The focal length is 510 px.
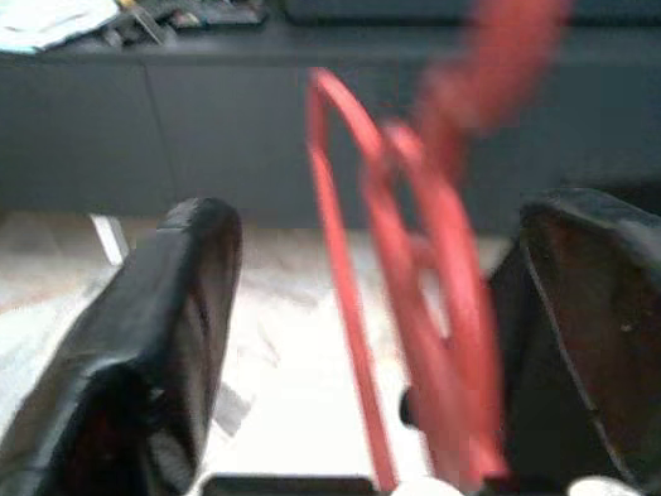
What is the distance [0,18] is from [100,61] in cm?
21.1

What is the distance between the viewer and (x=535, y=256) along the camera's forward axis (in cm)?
9.8

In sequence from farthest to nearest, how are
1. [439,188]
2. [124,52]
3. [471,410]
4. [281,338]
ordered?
[281,338] > [124,52] > [439,188] > [471,410]

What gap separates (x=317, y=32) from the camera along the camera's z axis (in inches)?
34.94

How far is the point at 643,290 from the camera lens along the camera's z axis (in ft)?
0.216

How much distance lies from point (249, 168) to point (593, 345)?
88.9cm

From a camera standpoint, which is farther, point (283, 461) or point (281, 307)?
point (281, 307)

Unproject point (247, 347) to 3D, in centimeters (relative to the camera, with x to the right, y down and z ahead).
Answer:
(-17.9, 21.4, 111.7)

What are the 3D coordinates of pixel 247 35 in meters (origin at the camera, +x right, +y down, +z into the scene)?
(-0.143, -0.367, 0.885)

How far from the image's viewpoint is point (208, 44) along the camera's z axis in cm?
84.9

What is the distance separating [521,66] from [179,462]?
9.0 centimetres

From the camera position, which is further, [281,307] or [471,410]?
[281,307]

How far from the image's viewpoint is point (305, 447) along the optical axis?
0.924m

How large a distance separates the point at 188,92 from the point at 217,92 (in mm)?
51

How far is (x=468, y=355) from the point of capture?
8.6 cm

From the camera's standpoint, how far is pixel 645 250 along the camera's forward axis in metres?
0.067

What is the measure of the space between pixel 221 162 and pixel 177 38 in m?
0.223

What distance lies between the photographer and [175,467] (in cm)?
6.7

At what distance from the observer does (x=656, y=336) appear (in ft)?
0.211

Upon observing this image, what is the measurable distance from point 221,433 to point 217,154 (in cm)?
51.0

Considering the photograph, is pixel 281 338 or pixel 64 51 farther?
pixel 281 338

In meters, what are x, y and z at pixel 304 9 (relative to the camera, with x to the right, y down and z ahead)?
(-0.045, -0.415, 0.891)

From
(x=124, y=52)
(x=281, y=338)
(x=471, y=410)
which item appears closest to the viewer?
(x=471, y=410)
